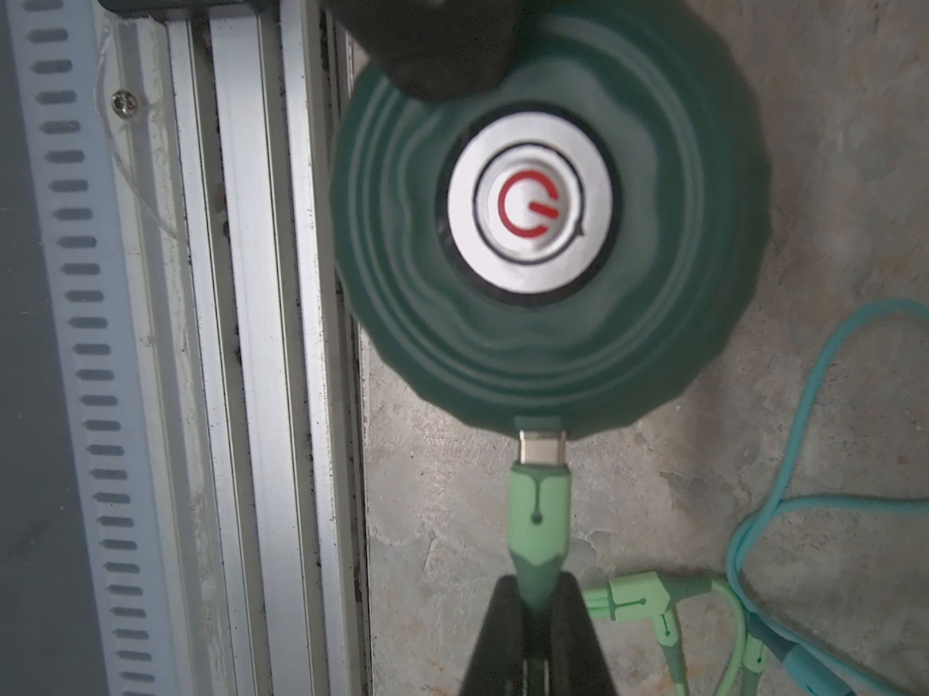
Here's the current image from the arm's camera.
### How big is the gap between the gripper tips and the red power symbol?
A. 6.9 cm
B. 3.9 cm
A.

